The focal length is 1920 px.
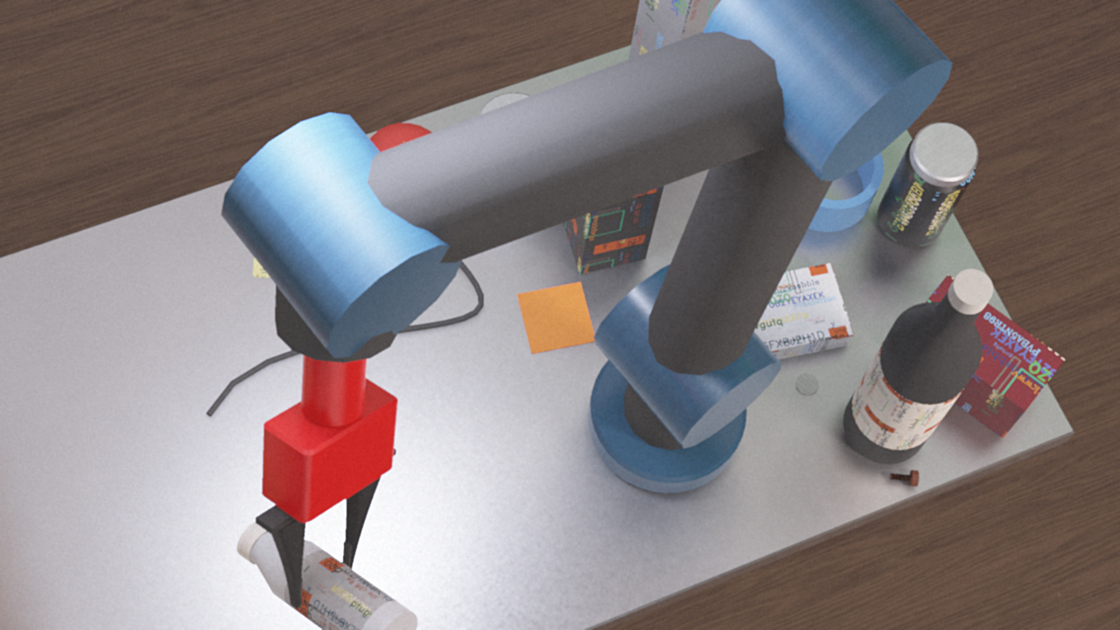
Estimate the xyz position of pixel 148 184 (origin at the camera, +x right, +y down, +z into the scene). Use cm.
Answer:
(-52.3, -16.6, 244.1)

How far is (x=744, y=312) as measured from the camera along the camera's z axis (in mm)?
1413

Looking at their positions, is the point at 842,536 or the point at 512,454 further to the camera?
the point at 842,536

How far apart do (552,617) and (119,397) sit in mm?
425

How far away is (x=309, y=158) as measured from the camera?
1173 mm

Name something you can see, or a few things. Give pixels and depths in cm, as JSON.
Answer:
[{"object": "coin", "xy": [807, 384], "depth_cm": 172.9}, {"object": "bottle", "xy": [918, 373], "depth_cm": 153.0}]

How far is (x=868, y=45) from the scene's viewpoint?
3.706ft

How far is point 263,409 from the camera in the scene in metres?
1.688

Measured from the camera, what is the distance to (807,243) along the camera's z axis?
1787mm

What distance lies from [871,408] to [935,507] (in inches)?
29.62

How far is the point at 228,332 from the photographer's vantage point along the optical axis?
1.714 meters

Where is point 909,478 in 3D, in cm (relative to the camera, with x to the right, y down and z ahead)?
(30.8, 14.4, 169.2)

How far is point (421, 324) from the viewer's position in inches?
67.89

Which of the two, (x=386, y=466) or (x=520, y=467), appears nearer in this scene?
(x=386, y=466)

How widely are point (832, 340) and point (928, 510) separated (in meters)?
0.678

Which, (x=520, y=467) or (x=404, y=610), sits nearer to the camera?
(x=404, y=610)

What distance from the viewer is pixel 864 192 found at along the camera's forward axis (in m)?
1.758

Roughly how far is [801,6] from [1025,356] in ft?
2.091
